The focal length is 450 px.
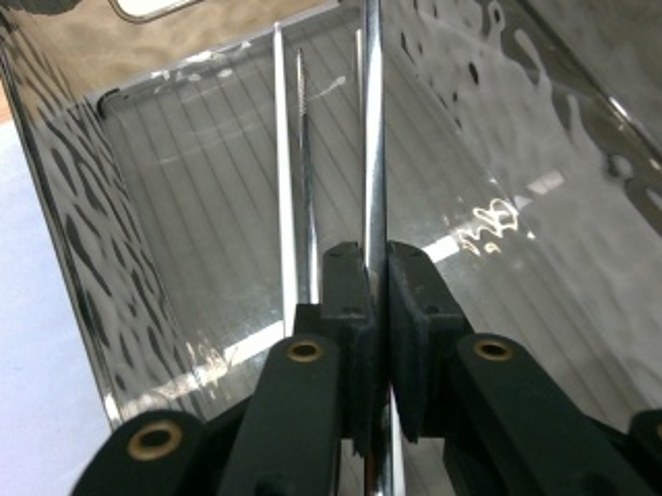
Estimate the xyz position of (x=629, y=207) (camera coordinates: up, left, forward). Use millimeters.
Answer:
(12, -90, 134)

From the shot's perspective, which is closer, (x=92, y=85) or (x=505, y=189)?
(x=505, y=189)

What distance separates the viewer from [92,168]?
0.556 ft

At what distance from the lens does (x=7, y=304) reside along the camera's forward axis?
0.607ft

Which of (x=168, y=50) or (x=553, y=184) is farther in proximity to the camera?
(x=168, y=50)

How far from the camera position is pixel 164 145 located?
20.9 centimetres

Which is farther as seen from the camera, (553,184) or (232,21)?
(232,21)

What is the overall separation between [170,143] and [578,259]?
181mm

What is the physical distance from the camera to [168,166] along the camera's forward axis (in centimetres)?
20.6

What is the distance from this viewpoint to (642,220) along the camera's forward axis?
13.1 cm

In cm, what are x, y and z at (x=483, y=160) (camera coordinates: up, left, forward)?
(3.9, -6.7, 19.7)

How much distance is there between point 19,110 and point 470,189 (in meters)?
0.167

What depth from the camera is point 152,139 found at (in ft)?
0.692

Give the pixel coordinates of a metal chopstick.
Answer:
(373, 145)

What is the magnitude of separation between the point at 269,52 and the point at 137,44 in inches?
2.47

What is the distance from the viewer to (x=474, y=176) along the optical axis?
0.651 feet

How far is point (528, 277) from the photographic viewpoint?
183 millimetres

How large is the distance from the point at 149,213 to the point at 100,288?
79 mm
